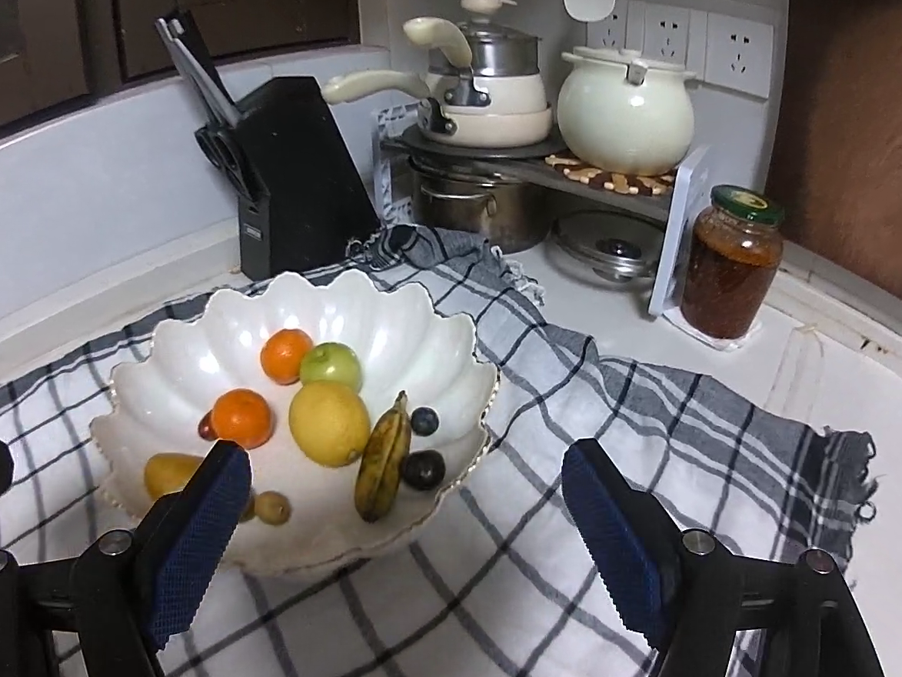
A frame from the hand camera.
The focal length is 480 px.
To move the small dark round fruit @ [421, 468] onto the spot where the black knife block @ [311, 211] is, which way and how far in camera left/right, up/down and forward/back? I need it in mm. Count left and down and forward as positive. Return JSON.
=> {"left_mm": 115, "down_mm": -210, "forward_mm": 230}
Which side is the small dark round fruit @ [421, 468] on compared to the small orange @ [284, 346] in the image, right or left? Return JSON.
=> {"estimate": "right"}
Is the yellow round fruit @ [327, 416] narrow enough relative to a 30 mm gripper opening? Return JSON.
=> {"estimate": false}
